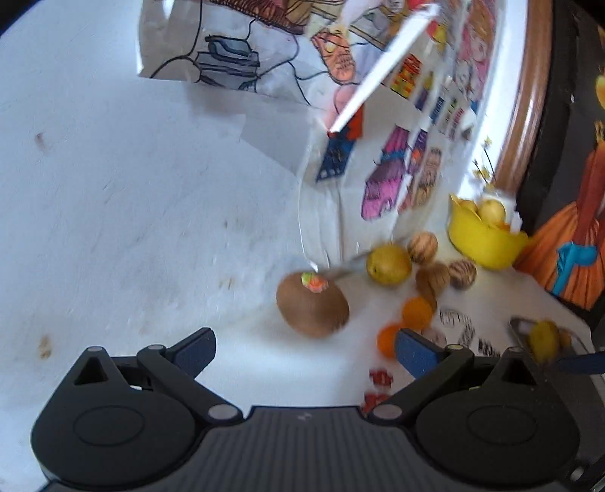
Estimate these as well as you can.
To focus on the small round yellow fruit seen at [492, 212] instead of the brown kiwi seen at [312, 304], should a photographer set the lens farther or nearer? farther
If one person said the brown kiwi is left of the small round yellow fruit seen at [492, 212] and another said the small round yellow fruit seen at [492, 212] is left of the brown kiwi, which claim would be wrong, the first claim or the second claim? the second claim
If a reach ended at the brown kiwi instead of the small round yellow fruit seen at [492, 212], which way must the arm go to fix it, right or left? right
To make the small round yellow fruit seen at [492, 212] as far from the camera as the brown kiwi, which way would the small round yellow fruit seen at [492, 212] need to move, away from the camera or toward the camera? toward the camera
